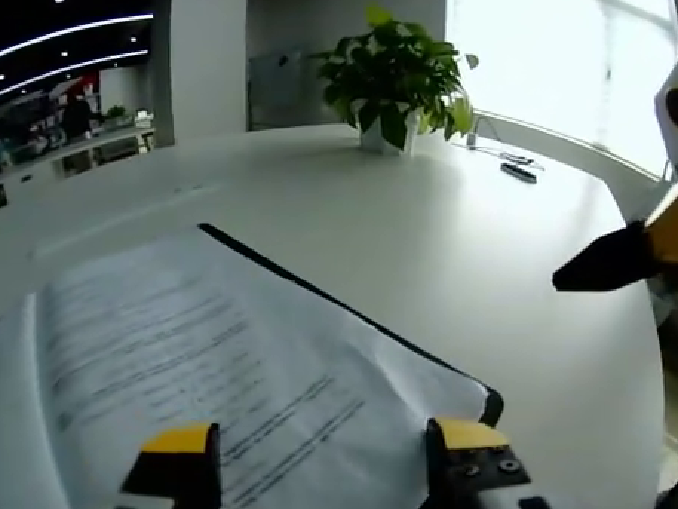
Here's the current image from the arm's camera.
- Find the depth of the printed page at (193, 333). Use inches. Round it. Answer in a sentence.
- It's 6 in away.
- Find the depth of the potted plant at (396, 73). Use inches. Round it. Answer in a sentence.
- It's 22 in away.
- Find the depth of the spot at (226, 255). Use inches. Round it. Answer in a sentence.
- It's 10 in away.
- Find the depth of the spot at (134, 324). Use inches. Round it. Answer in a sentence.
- It's 6 in away.
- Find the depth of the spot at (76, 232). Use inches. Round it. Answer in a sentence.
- It's 12 in away.
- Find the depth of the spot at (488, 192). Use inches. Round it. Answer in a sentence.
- It's 20 in away.
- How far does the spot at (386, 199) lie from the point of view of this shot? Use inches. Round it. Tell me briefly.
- About 16 in.
